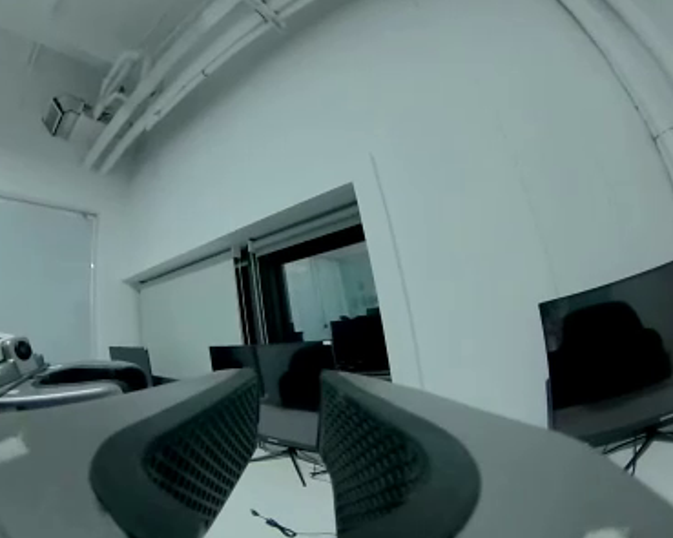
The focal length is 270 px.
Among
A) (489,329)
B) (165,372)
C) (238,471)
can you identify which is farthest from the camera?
(165,372)

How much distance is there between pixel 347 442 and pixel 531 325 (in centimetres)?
91.5

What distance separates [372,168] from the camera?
1.026m

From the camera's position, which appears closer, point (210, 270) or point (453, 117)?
point (453, 117)

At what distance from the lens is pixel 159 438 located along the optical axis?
6.0 cm

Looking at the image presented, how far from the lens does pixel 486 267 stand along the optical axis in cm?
85.0

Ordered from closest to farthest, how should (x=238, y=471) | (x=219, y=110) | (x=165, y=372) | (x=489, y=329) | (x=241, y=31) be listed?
(x=238, y=471), (x=489, y=329), (x=241, y=31), (x=219, y=110), (x=165, y=372)

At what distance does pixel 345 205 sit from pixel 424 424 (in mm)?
1226

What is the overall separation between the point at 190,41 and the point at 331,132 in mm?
972

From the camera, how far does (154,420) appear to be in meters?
0.065

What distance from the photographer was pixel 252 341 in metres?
1.484

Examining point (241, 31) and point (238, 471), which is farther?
point (241, 31)

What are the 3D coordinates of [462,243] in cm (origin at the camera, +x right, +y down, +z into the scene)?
(41.6, -7.9, 88.6)

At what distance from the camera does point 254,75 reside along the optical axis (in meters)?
1.388

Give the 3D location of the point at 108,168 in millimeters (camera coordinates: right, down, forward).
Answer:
(-1990, -864, 1834)

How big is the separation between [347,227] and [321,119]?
1.679ft

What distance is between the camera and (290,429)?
0.878 m

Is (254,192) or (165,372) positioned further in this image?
(165,372)

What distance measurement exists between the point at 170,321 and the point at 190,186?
3.293 feet

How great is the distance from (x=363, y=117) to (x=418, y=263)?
0.641m

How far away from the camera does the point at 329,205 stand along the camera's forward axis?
123.7cm

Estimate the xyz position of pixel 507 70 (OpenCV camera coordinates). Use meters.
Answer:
(0.663, -0.709, 0.810)

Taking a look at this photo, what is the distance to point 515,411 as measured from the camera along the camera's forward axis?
76.8 cm
